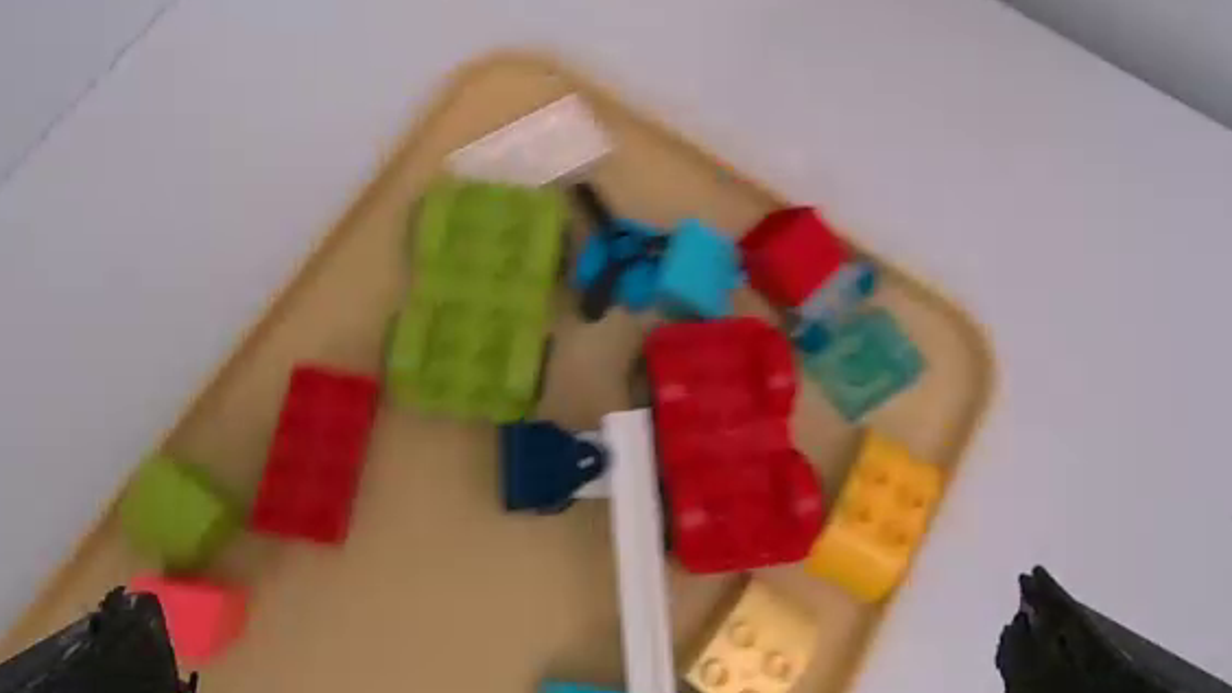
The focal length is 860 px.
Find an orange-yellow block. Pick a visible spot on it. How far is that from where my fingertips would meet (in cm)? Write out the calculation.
Where the fingertips would meet: at (582, 641), depth ~ 9.5 cm
Orange-yellow block: at (877, 517), depth ~ 32.3 cm
Forward = object depth - fingertip depth = 32.3 - 9.5 = 22.8 cm
Right of the fingertips ~ 11.3 cm
Down from the fingertips ~ 3.6 cm
Distance = sqrt(forward**2 + right**2 + down**2) = sqrt(22.8**2 + 11.3**2 + 3.6**2) = 25.7 cm
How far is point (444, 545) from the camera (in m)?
0.326
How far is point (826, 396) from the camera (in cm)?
35.8
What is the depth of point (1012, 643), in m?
0.094
